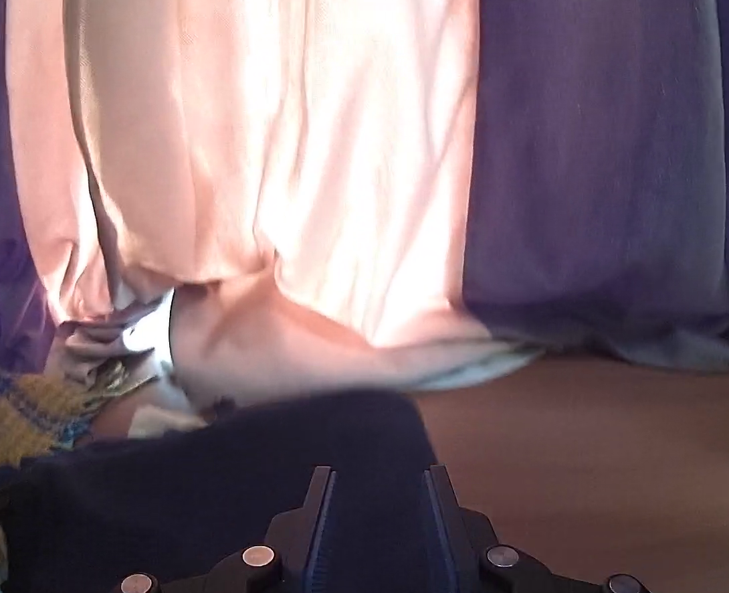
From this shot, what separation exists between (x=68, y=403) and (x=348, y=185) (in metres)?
0.421

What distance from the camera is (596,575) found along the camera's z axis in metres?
0.217

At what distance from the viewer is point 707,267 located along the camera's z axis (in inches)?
11.25

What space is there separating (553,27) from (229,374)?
416 millimetres

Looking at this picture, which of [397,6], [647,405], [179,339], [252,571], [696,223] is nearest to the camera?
[252,571]

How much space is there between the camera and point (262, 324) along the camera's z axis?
0.412m

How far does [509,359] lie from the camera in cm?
41.1

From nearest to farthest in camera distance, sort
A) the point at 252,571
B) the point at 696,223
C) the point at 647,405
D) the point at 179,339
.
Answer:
the point at 252,571
the point at 696,223
the point at 647,405
the point at 179,339

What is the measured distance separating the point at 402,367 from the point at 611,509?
9.41 inches

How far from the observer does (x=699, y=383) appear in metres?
0.351

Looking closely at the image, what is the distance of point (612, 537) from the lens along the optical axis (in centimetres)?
24.0

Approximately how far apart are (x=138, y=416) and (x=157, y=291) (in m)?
0.122

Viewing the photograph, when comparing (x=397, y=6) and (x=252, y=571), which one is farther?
(x=397, y=6)

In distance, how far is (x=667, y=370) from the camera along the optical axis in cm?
37.4

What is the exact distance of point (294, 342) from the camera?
0.403m

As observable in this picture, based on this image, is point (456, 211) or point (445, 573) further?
point (456, 211)

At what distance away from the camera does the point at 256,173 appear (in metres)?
0.311

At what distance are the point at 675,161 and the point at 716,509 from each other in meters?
0.300

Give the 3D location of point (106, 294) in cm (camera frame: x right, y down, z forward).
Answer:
(-27.8, -1.3, 38.4)

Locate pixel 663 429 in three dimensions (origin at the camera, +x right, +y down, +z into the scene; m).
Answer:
(0.295, 0.120, 0.314)

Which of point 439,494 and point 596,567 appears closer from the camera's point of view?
point 439,494

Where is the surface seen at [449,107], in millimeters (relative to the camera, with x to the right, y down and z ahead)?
(63, -148, 292)

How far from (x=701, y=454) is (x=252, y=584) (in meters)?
0.423
